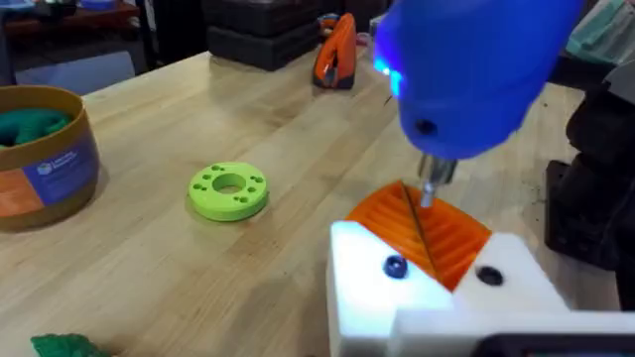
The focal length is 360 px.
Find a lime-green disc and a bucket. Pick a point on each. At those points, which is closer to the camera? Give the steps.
Lime-green disc: at (228, 191), depth ~ 43.0 cm
Bucket: at (50, 167), depth ~ 33.4 cm
Depths: 33.4 < 43.0
Closer to the camera: bucket
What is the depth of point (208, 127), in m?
0.548
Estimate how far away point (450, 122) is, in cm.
10.2
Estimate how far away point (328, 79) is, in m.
0.670
